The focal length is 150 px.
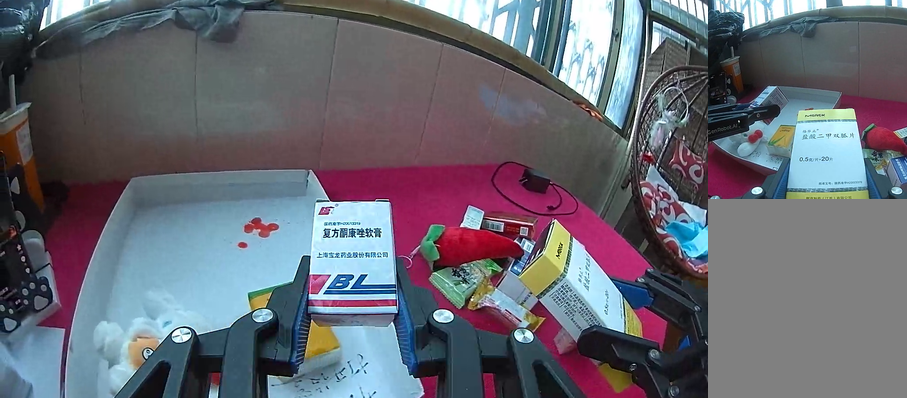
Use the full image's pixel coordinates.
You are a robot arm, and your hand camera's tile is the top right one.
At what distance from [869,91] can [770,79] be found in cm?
40.4

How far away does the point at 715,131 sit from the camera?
0.417 ft

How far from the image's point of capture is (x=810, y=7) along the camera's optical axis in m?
0.65

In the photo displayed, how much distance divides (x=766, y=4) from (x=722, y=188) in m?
0.88

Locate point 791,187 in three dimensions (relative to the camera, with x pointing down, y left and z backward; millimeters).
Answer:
(58, 12, -90)

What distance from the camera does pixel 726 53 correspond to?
0.61 m

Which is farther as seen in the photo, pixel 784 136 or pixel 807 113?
pixel 784 136

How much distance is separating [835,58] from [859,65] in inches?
3.22

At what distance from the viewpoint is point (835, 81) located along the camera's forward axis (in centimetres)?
52.0

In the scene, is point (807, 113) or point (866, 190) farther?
point (807, 113)

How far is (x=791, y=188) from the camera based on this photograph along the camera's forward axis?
89 millimetres

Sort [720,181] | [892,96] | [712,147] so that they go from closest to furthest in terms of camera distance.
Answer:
[720,181] → [712,147] → [892,96]

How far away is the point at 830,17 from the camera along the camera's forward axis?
0.45 meters

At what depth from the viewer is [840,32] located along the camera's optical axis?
0.44 metres

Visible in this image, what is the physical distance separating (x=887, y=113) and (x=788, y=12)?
2.222 feet

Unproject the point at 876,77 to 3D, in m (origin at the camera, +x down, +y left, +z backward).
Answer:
(-0.076, -0.216, -0.448)

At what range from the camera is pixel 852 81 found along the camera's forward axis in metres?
0.49
